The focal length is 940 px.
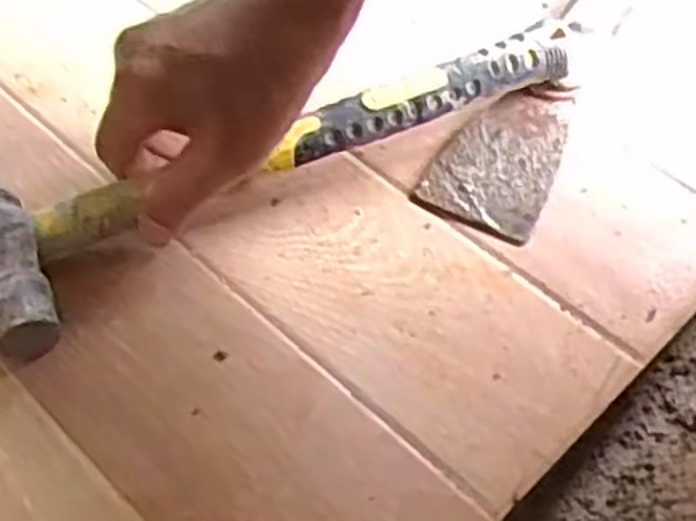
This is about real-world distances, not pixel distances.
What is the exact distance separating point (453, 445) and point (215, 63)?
0.623 feet

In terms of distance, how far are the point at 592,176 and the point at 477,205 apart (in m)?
0.063

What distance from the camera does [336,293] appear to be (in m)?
0.442

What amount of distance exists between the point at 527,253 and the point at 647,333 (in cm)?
6.6

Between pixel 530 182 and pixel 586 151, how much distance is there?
0.039 m

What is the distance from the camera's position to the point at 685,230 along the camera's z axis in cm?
46.6

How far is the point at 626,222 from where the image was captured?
468 mm

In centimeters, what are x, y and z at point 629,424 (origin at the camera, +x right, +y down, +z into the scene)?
(12.8, 7.4, 43.2)

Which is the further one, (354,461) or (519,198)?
(519,198)

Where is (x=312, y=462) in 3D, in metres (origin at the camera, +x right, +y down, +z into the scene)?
(-0.015, 0.084, 0.392)

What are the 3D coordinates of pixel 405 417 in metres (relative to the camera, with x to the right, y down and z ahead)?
(0.025, 0.068, 0.405)

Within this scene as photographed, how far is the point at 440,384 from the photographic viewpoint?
1.361 feet

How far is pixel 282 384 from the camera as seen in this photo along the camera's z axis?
0.414 metres

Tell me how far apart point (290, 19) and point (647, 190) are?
20.6 cm

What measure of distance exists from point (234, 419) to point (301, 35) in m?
0.166

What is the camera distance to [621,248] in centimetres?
45.8

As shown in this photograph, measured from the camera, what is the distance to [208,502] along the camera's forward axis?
38.2 cm

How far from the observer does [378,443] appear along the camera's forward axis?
397 millimetres

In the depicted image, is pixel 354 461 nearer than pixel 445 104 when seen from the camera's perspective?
Yes

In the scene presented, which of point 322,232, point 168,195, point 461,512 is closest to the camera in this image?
point 461,512

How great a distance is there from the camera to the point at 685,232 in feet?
1.530

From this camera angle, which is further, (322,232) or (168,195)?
(322,232)

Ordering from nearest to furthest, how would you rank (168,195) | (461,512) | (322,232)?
1. (461,512)
2. (168,195)
3. (322,232)
